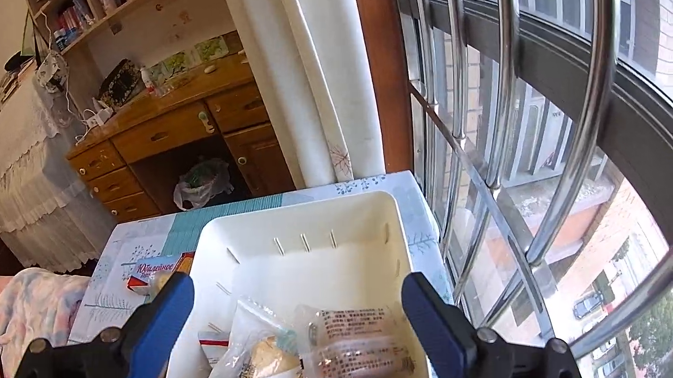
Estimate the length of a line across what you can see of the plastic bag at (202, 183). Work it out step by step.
Physical size ≈ 32.0 cm
Edges: (173, 198), (228, 170)
Size in the image = sqrt((228 - 173)^2 + (198 - 170)^2) = 62 px
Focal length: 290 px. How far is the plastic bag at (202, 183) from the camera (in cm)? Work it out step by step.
Distance = focal length * physical size / size in the image = 290 * 32.0 / 62 = 149.7 cm
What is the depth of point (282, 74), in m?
0.36
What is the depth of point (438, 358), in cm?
7.4
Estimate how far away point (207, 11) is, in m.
1.14
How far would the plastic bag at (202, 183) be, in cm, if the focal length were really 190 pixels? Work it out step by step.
Distance = focal length * physical size / size in the image = 190 * 32.0 / 62 = 98.1 cm
